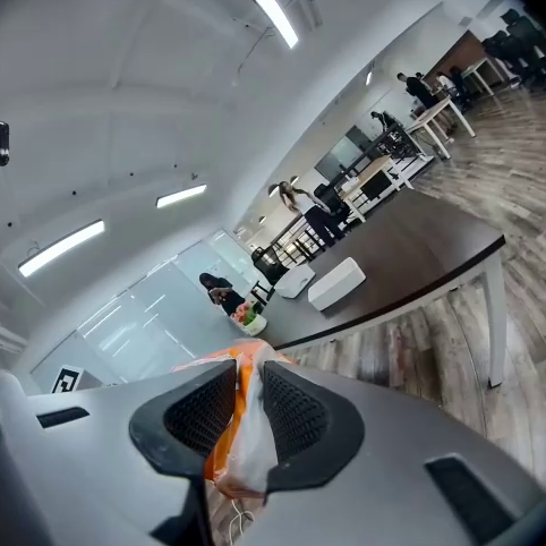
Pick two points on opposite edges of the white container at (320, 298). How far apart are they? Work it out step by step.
Physical span ≈ 20.2 cm
Opposite edges: (311, 303), (358, 267)
Span in pixels = √((358 - 311)² + (303 - 267)²) = 59 px
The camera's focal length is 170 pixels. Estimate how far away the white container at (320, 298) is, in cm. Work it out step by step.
Distance = focal length × physical span / span in pixels = 170 × 20.2 / 59 = 58.2 cm
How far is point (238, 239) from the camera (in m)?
4.63
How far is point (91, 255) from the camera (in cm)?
243.8
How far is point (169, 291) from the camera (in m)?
3.06
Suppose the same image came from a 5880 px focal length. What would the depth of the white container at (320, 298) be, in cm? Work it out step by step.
Distance = focal length × physical span / span in pixels = 5880 × 20.2 / 59 = 2013.2 cm
